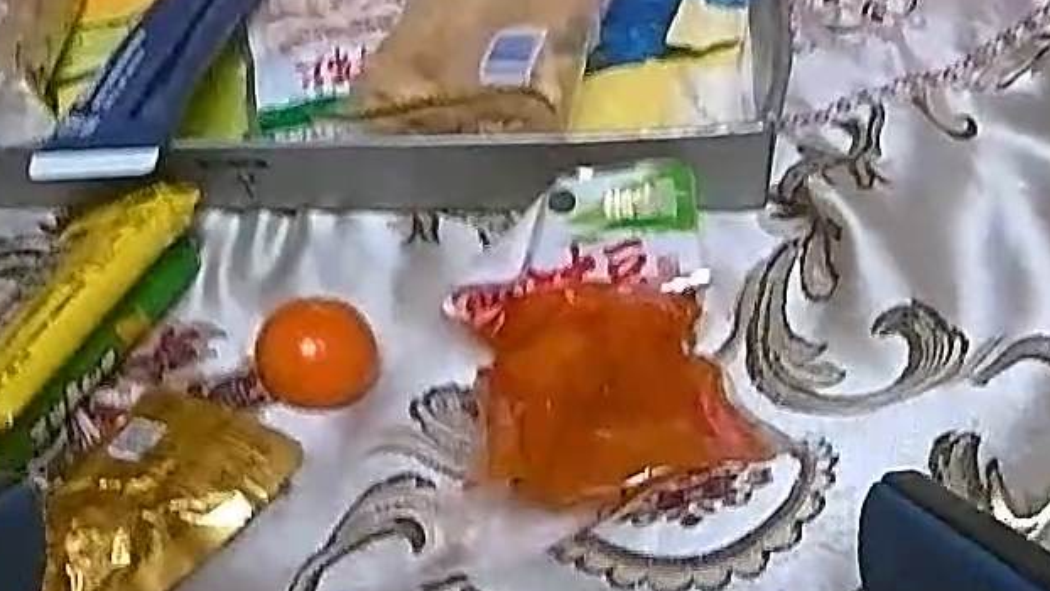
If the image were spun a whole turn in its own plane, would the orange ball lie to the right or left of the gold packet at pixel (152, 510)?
right

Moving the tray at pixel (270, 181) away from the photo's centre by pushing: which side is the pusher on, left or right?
right

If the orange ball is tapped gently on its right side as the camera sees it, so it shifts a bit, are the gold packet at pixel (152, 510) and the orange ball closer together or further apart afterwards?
closer together

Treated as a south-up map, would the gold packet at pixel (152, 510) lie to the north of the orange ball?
yes

